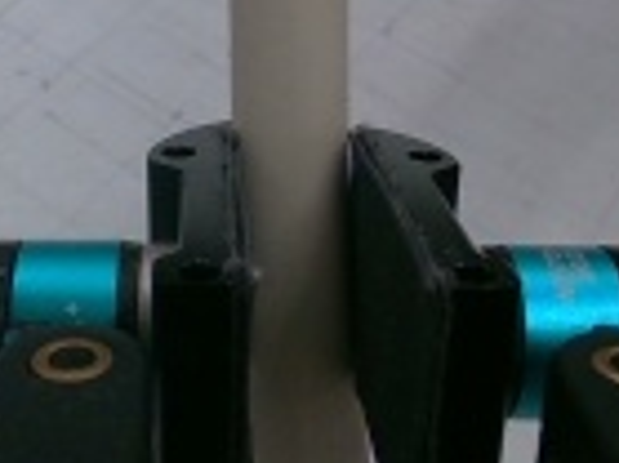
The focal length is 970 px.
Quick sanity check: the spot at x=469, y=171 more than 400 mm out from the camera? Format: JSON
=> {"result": false}
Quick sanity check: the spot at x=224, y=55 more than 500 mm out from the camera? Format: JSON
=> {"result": false}
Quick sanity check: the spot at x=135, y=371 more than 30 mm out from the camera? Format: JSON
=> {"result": true}
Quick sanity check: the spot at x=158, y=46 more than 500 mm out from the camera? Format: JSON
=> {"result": false}
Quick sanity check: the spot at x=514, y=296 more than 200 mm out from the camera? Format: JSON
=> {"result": false}
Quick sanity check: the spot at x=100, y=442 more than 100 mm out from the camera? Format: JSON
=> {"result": false}
